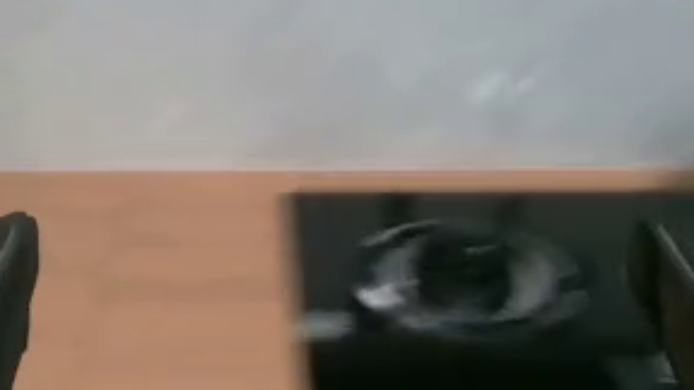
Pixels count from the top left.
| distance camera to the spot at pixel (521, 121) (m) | 1.06 |
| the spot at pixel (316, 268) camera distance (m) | 0.83 |
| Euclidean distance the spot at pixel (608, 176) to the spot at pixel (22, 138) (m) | 0.77 |
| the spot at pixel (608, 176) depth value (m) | 1.09 |
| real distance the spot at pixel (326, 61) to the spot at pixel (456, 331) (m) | 0.39 |
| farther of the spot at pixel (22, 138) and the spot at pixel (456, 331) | spot at pixel (22, 138) |
